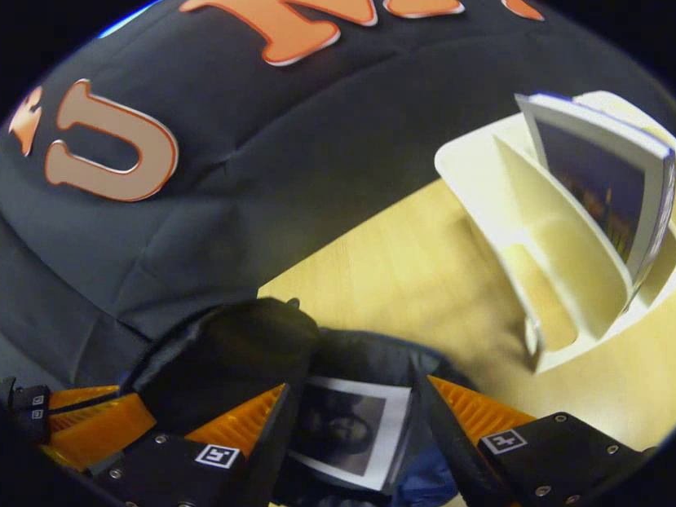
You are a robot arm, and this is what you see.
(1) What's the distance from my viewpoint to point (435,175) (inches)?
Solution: The picture puts point (435,175) at a depth of 19.4in.
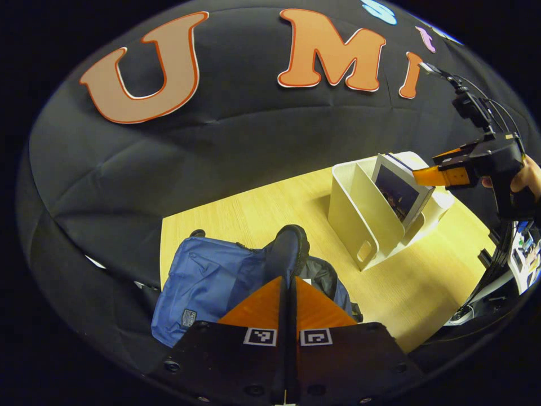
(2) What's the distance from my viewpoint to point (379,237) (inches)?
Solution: The picture puts point (379,237) at a depth of 16.8in.
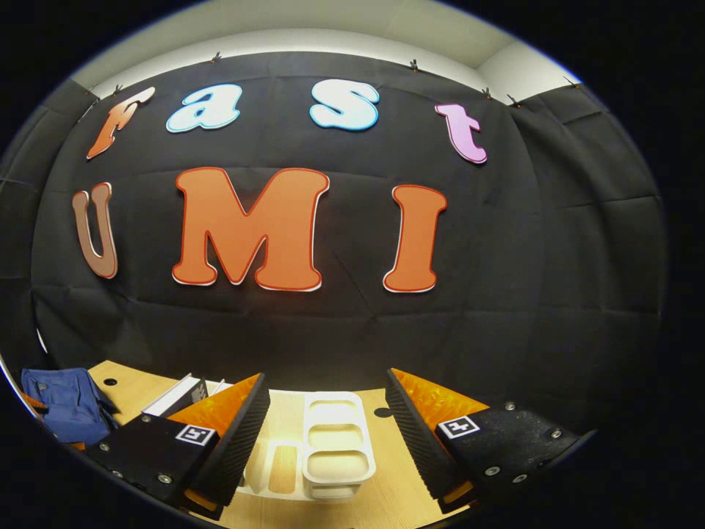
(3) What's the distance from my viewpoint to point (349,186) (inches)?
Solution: The picture puts point (349,186) at a depth of 19.3in.
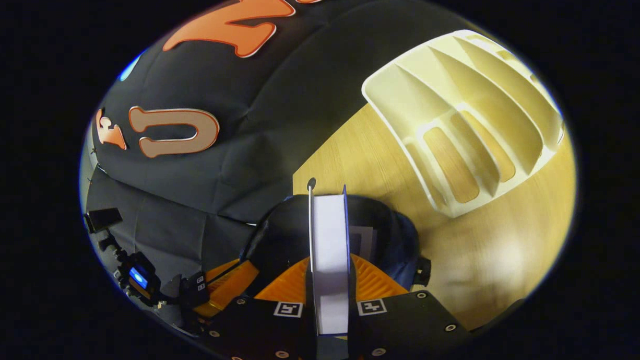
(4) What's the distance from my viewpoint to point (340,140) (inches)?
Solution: The picture puts point (340,140) at a depth of 21.8in.
